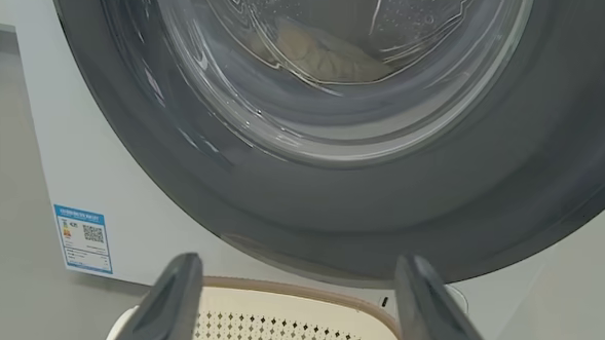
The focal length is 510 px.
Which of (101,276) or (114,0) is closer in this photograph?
(114,0)

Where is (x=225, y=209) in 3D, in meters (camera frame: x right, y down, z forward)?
(-0.075, 0.038, 0.480)

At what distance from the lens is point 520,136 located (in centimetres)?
32.4

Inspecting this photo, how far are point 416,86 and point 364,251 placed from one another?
0.171 meters

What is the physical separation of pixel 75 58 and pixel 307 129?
0.226 meters

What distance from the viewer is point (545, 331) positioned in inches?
29.24

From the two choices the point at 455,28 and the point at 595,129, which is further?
the point at 455,28

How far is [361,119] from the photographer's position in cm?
50.8

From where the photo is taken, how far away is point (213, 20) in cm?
49.3

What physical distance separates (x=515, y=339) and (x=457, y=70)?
45.9 cm

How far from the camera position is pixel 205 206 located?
0.485 m

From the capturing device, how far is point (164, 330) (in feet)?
0.298

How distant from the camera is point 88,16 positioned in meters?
0.440

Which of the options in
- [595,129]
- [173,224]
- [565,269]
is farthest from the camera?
[565,269]

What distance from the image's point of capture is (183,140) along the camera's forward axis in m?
0.491

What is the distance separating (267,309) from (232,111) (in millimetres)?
227

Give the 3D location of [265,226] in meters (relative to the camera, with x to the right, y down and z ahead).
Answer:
(-0.035, 0.053, 0.462)
